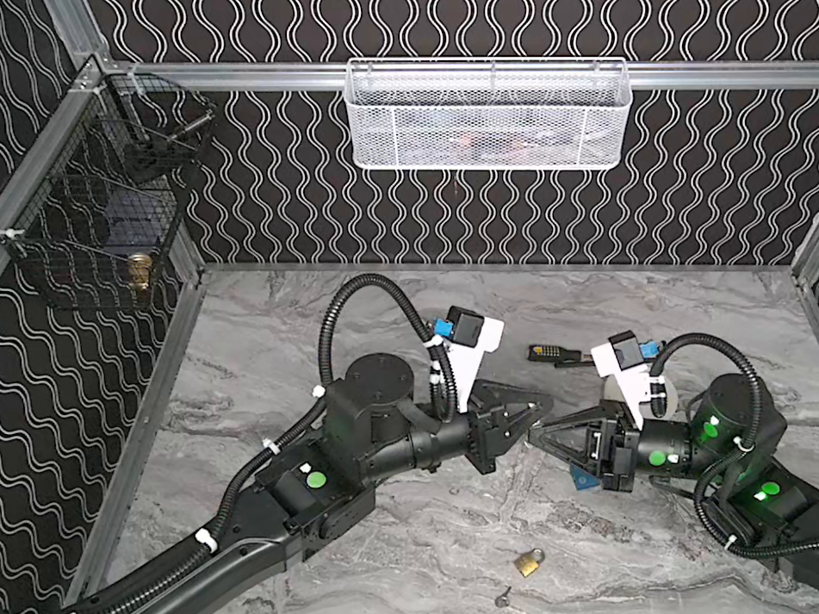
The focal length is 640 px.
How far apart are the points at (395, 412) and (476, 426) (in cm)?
8.7
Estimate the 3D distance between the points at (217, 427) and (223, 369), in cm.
11.5
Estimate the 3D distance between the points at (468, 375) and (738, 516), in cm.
27.6
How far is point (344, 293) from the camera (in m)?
0.497
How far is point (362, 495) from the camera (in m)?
0.537
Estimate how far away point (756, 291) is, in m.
1.193
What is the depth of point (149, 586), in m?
0.439
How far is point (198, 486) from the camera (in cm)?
94.6
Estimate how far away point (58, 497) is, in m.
0.873
